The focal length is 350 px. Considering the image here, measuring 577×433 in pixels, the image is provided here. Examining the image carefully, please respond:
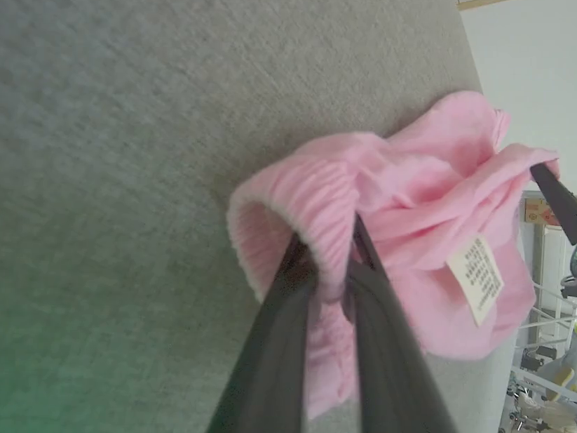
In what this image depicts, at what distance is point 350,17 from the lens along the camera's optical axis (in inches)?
4.79

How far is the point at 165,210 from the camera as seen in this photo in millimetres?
84

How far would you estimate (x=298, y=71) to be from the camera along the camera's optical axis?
0.350 ft

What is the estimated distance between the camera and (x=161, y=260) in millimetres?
86

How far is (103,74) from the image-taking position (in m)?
0.071

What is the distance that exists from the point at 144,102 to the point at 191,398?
79 millimetres

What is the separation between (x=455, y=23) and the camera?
20.2 cm

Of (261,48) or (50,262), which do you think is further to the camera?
(261,48)

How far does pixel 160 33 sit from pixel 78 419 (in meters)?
0.088

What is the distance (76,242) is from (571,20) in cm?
114.5

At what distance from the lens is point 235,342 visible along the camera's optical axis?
0.347 feet

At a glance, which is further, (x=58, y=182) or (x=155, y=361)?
(x=155, y=361)

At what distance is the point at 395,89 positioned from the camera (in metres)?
0.151

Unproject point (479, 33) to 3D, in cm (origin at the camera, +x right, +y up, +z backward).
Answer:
(54.3, 52.4, -89.8)

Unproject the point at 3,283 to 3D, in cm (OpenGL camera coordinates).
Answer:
(-5.2, -1.2, -6.6)
